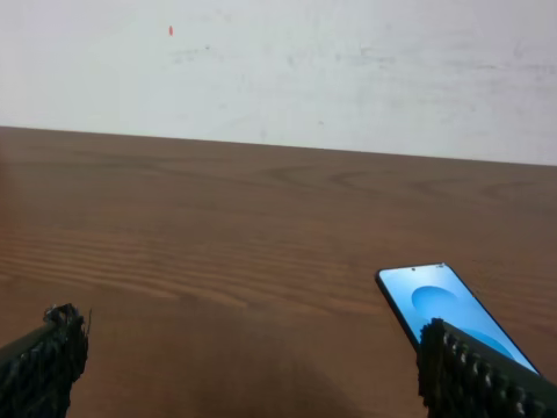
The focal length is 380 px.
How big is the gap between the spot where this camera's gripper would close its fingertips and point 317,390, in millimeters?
196

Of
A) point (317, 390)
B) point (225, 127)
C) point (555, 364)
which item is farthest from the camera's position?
point (225, 127)

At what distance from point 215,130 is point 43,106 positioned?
0.300 meters

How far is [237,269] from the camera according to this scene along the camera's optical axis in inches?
14.34

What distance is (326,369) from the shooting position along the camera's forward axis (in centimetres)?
27.9

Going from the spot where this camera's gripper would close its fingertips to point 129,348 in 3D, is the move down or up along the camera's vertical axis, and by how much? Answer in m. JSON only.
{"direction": "down", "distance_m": 0.074}

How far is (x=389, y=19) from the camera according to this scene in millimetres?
520

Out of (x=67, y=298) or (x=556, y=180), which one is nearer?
(x=67, y=298)

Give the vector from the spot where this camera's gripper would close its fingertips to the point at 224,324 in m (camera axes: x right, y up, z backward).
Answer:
(-0.037, -0.061, -0.212)

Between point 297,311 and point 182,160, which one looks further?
point 182,160

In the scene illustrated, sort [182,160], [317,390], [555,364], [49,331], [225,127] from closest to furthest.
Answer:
[49,331], [317,390], [555,364], [182,160], [225,127]

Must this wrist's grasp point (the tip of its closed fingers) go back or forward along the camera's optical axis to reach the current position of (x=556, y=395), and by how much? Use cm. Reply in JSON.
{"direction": "back", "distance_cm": 3.0}

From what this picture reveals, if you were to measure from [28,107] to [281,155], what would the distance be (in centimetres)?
44.5

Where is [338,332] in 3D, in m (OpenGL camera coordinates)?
(0.048, -0.100, -0.309)

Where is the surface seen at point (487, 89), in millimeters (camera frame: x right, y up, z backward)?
(300, 171, -560)

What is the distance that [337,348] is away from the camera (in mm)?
296

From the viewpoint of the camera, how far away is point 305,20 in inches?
20.69

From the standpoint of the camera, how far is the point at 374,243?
415 mm

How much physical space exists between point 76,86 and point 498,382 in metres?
0.681

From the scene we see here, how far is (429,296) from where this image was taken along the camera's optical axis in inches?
13.36

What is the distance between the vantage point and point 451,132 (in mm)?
595

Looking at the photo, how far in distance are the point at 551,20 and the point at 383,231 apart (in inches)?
14.50

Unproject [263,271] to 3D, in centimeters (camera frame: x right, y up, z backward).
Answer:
(-1.5, -6.0, -36.5)

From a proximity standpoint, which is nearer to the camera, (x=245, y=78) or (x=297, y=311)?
(x=297, y=311)

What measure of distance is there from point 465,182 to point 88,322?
50.5 cm

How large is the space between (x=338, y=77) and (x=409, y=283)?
1.110 feet

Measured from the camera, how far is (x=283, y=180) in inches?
20.56
